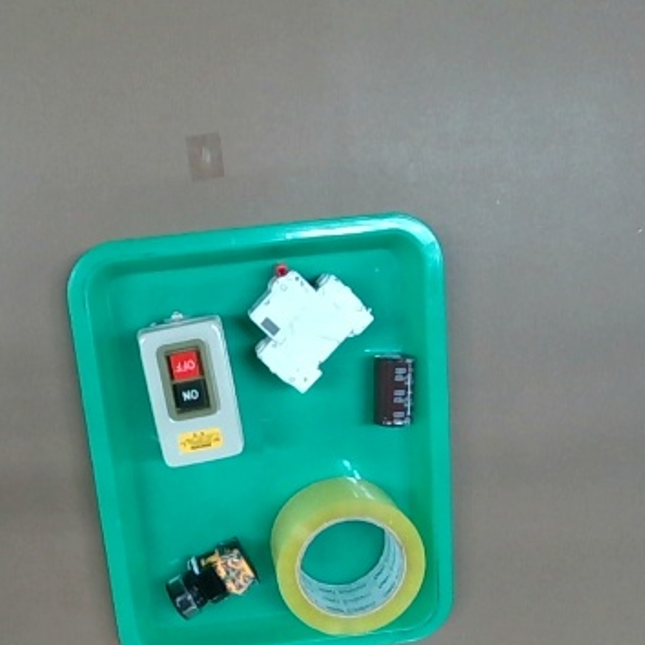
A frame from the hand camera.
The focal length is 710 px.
With only a small cloth at hand, which would be easier to cover completely, the green tray @ (163, 514) or the tape? the tape
If a claw at its widest opening fit the tape with no room to spare, could it pick up the green tray @ (163, 514)? no
